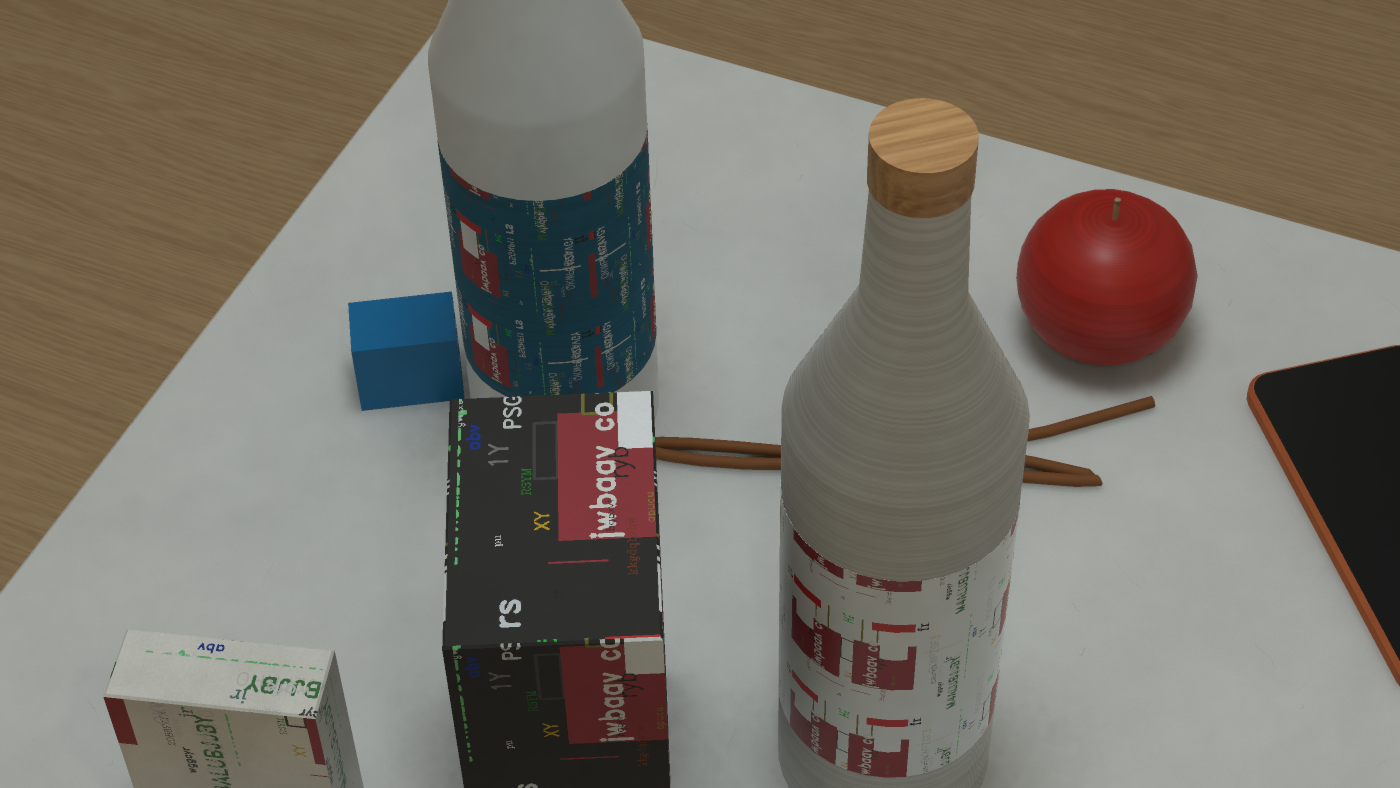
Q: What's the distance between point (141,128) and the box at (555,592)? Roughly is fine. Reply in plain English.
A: The direct distance between point (141,128) and the box at (555,592) works out to 55 inches.
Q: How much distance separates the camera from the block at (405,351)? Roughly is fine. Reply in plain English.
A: From the look of it, the block at (405,351) is 40 inches from the camera.
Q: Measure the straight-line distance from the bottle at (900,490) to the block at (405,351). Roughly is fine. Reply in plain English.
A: The distance from the bottle at (900,490) to the block at (405,351) is 12 inches.
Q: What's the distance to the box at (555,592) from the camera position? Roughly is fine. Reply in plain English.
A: The photo places the box at (555,592) at a depth of 31 inches.
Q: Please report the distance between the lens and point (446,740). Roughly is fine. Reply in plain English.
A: The distance between the camera and point (446,740) comes out to 37 inches.
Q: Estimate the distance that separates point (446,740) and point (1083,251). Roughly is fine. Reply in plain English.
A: Point (446,740) and point (1083,251) sit about 12 inches from each other.
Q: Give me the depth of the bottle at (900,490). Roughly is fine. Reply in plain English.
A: The bottle at (900,490) appears at a camera distance of 30 inches.
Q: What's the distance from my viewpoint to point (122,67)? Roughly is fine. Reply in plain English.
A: The photo places point (122,67) at a depth of 84 inches.
